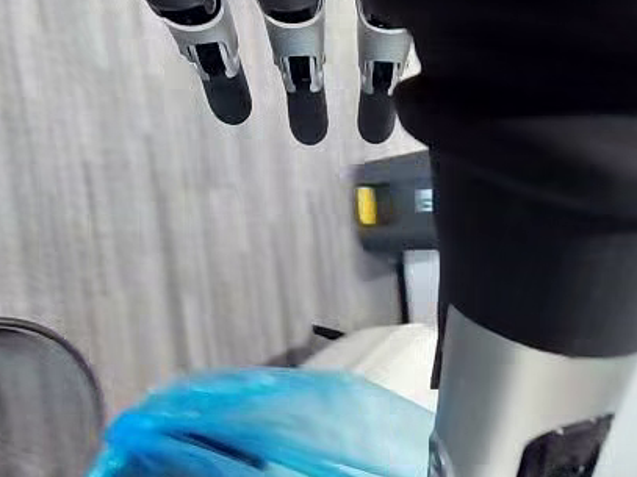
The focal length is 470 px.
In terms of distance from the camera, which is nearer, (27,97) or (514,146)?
(514,146)

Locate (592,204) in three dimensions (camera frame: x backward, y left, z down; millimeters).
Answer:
(-48, -31, -4)

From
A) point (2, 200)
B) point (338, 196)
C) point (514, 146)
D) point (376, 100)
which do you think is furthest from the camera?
point (338, 196)

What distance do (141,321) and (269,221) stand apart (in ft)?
1.031

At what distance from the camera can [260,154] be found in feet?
3.280

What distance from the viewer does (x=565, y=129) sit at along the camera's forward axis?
5.3 centimetres

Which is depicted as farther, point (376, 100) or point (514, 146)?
point (376, 100)

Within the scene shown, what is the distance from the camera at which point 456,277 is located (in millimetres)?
66

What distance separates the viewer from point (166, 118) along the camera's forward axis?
0.847m

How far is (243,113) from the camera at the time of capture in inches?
7.10

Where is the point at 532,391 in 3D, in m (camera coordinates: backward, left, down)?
(-0.065, -0.031, 0.022)

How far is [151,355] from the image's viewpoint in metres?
0.819

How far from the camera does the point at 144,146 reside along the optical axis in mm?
815

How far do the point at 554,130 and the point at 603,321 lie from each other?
0.082 ft

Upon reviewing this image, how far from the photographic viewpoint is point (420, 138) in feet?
0.217

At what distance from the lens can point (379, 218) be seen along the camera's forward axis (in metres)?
1.338

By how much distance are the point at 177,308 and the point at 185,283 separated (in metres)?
0.043

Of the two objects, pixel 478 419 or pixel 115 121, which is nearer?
pixel 478 419

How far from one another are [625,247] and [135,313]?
2.677 feet

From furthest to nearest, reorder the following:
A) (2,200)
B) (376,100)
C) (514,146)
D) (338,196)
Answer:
(338,196)
(2,200)
(376,100)
(514,146)

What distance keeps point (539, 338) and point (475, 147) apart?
1.06 inches

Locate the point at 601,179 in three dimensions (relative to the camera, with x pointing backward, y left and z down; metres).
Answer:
(-0.048, -0.032, -0.007)

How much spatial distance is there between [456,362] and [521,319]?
1.5cm
